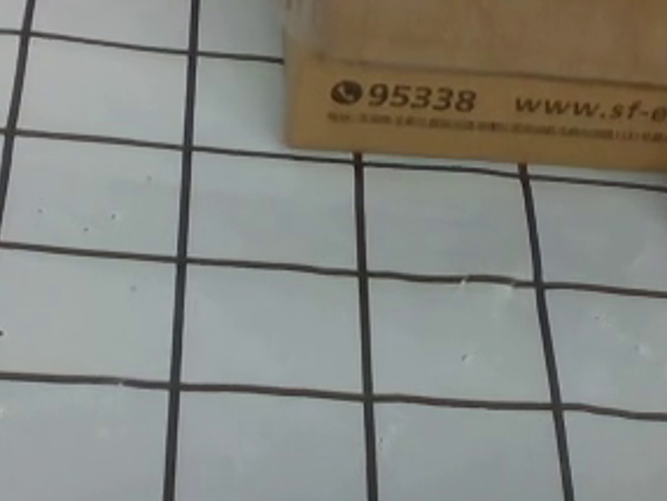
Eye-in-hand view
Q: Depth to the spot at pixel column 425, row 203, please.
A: About 0.398 metres
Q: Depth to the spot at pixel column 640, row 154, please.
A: About 0.407 metres
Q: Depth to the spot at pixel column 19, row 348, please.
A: About 0.348 metres
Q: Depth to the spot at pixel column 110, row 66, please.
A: About 0.416 metres
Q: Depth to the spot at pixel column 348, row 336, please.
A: About 0.364 metres
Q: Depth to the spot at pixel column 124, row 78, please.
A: About 0.414 metres
